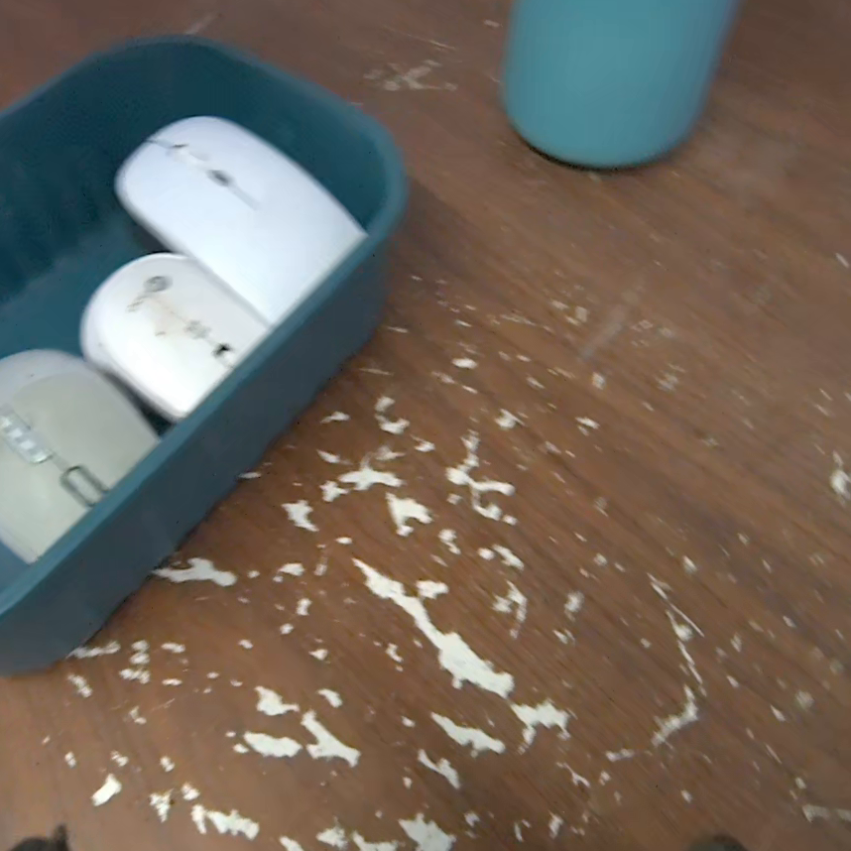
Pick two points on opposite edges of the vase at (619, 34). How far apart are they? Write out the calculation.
Real size: about 9.0 cm
Opposite edges: (511, 13), (719, 55)
Size in the image = sqrt((719 - 511)^2 + (55 - 13)^2) = 212 px
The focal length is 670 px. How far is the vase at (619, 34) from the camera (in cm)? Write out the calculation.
Depth = focal length * real size / size in the image = 670 * 9.0 / 212 = 28.4 cm
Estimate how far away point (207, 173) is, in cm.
24.9
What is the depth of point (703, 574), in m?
0.238
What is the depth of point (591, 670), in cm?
22.4
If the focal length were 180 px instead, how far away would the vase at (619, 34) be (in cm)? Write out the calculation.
Depth = focal length * real size / size in the image = 180 * 9.0 / 212 = 7.6 cm
